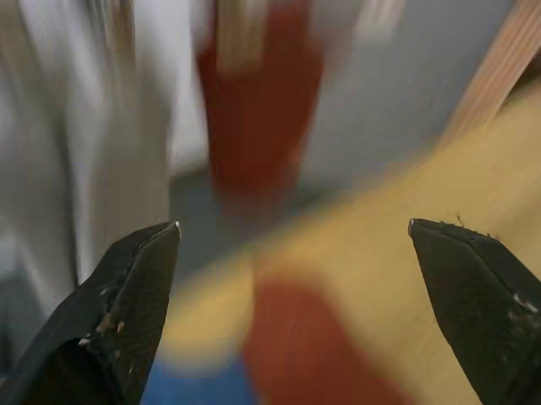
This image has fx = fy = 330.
Operator: Checking: how far is the spot at (112, 347) from my camera right now? No need to be exact.
Robot: The photo places the spot at (112, 347) at a depth of 0.06 m.
Operator: How far off is the spot at (156, 283) from whoever took this picture? No need to be exact.
Robot: Looking through the camera, the spot at (156, 283) is about 0.08 m away.
Operator: What's the distance to the spot at (475, 337) from the camera position? No need to be exact.
Robot: The distance from the camera to the spot at (475, 337) is 0.07 m.
Operator: Check whether the distance from the camera to the spot at (517, 78) is below 0.3 m.
Robot: No
Operator: How far does the spot at (112, 347) sit from the spot at (468, 232)? No need to be exact.
Robot: The distance separating the spot at (468, 232) and the spot at (112, 347) is roughly 0.09 m.
Operator: Say the depth of the spot at (489, 358). No need to be exact.
Robot: From where the picture was taken, the spot at (489, 358) is about 0.07 m away.
